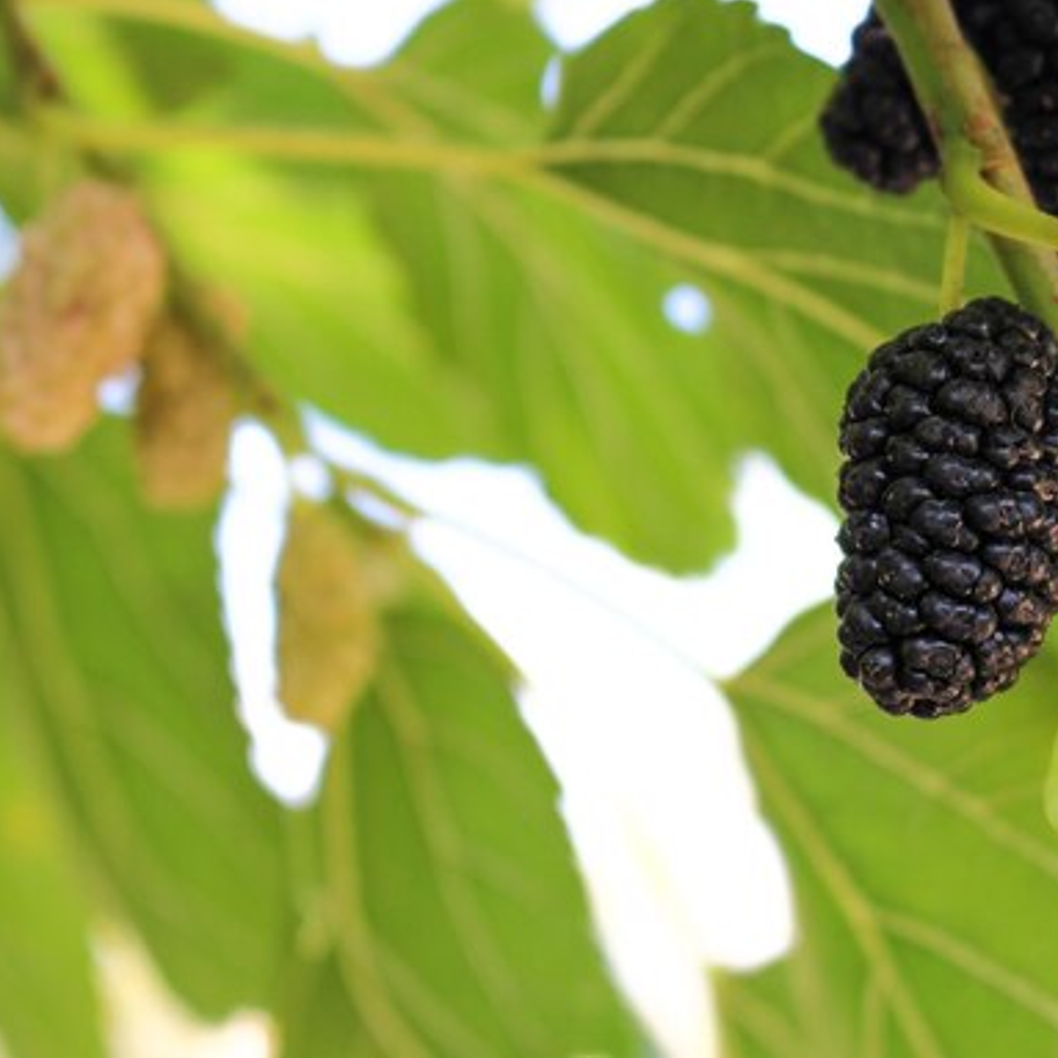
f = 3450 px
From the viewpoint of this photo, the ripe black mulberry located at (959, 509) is 8.2 inches away.
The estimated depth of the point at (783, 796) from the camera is 10.9 inches.
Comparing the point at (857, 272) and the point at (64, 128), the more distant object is the point at (64, 128).
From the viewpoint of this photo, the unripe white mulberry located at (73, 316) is 10.9 inches away.
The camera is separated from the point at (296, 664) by 11.5 inches.
